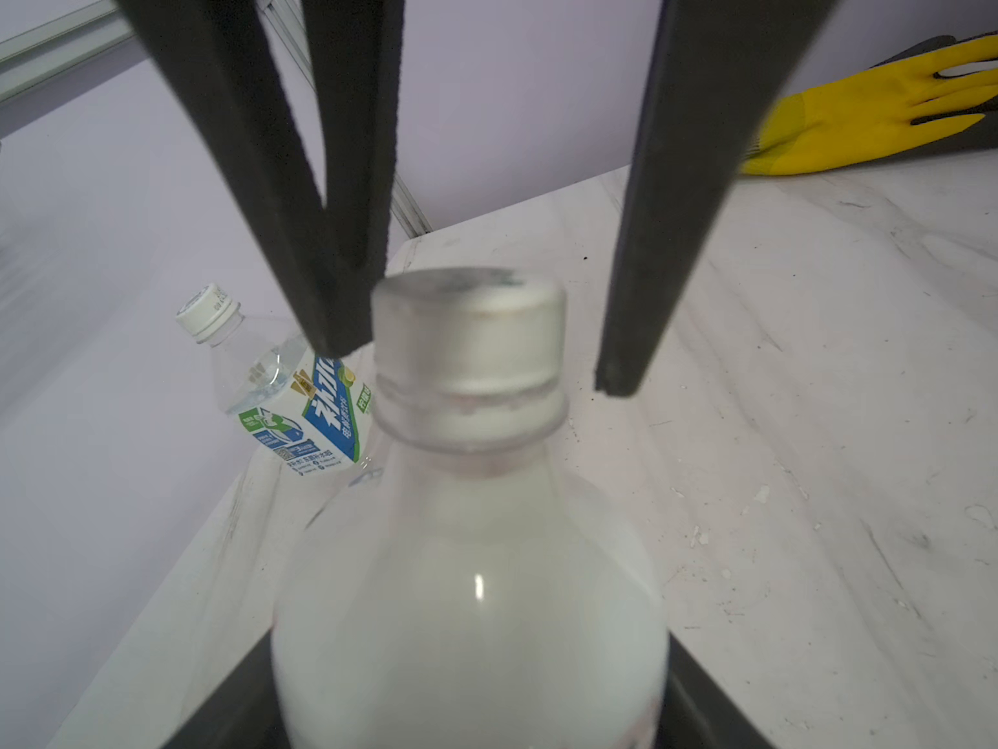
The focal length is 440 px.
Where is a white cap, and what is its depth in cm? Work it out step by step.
Position in the image: (211, 308)
Edges: (187, 331), (225, 294)
Size in pixels = √((225 − 187)² + (331 − 294)²) = 53 px
Physical size ≈ 2.9 cm
Depth = focal length × physical size ÷ size in pixels = 440 × 2.9 ÷ 53 = 24.1 cm
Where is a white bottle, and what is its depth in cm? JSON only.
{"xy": [297, 400], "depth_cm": 26.6}
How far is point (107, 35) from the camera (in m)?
0.44
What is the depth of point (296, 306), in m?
0.07
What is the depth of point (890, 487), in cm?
19.8
